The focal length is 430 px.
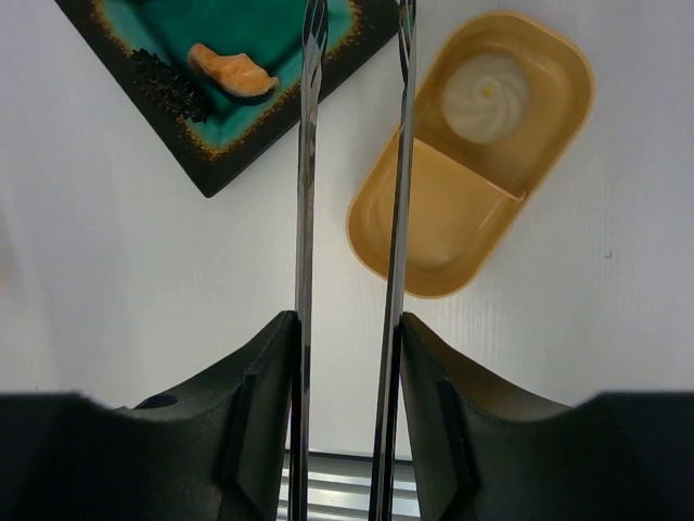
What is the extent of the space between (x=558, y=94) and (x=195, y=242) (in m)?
0.317

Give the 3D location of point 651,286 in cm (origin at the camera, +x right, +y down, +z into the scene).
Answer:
(22.2, 1.5, 31.1)

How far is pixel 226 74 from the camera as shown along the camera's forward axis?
0.324 m

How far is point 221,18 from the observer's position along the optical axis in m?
0.324

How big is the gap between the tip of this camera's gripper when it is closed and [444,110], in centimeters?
20.1

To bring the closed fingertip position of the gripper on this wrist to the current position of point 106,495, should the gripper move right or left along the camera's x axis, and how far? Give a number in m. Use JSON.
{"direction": "left", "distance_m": 0.022}

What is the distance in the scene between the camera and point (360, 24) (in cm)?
29.6

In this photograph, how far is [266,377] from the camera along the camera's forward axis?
0.095 m

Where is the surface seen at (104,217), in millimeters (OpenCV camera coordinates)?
(-236, -45, 402)

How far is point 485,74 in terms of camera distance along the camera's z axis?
27.3 cm

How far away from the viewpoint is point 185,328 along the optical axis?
1.347 feet

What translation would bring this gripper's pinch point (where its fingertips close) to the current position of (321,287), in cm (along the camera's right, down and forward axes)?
(-2.4, -0.1, 22.0)

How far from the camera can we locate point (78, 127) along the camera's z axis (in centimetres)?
38.5

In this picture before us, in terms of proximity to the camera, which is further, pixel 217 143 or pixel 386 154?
pixel 217 143

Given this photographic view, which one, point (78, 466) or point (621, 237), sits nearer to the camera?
point (78, 466)

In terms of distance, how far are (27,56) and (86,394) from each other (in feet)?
1.113

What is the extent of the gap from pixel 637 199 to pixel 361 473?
33.0 centimetres

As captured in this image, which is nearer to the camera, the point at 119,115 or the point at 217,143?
the point at 217,143

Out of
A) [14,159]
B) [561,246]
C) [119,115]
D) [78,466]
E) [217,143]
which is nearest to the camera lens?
[78,466]

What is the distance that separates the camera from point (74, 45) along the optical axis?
367 mm

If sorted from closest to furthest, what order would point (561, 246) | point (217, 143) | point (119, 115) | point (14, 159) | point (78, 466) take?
point (78, 466) → point (561, 246) → point (217, 143) → point (119, 115) → point (14, 159)

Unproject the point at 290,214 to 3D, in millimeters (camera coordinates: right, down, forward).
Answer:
(-52, -43, 360)

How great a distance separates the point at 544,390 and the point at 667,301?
0.370 ft

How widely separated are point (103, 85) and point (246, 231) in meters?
0.181

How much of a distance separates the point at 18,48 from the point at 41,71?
1.10 inches

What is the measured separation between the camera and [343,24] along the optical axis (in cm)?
30.1

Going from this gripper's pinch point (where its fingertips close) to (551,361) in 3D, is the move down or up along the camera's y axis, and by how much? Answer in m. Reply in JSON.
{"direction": "down", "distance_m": 0.059}
